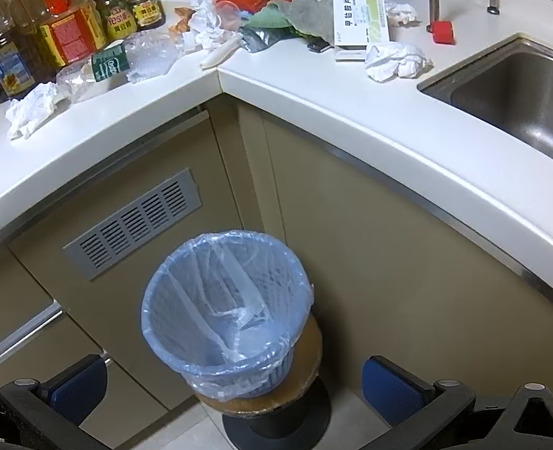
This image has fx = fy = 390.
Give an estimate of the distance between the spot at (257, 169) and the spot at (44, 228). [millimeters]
About 356 millimeters.
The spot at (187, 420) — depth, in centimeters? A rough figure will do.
About 102 centimeters.
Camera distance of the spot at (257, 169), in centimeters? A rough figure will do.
About 66 centimeters.
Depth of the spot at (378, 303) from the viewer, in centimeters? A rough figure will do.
About 56 centimeters.
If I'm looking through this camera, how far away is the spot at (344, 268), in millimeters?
About 598 millimeters.
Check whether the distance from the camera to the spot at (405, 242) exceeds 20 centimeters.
Yes.
